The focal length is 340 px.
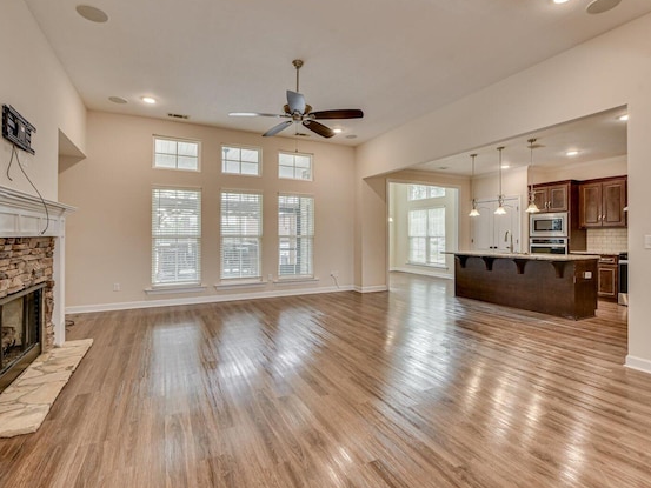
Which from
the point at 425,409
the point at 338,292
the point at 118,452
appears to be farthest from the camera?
the point at 338,292

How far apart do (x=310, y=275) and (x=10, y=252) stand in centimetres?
503

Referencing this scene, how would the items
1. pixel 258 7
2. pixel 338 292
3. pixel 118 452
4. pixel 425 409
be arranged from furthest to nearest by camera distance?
pixel 338 292, pixel 258 7, pixel 425 409, pixel 118 452

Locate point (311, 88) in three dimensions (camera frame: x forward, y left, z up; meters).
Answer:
(4.58, 0.19, 2.10)

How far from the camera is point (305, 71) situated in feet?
13.5

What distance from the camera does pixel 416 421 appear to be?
7.43 ft

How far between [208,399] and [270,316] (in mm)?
2587

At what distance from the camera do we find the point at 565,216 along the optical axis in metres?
7.32

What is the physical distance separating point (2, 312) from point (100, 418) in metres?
1.33

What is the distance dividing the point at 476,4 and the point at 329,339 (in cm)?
365

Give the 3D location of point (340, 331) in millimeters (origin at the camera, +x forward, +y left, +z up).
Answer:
(4427, -204, -1135)

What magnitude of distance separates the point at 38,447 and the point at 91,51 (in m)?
3.81

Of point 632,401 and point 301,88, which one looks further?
point 301,88

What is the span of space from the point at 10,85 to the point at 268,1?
87.1 inches

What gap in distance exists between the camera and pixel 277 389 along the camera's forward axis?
2.76 m

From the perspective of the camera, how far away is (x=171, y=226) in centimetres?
601

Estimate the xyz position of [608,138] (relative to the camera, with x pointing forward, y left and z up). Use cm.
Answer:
(569, -480, 180)

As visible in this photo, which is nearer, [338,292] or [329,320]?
[329,320]

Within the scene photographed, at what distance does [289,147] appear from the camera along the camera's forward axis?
273 inches

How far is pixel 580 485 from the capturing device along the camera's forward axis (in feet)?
5.49

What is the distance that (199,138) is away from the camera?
6200 mm

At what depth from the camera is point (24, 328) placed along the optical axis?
324 centimetres

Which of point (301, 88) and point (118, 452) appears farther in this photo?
point (301, 88)
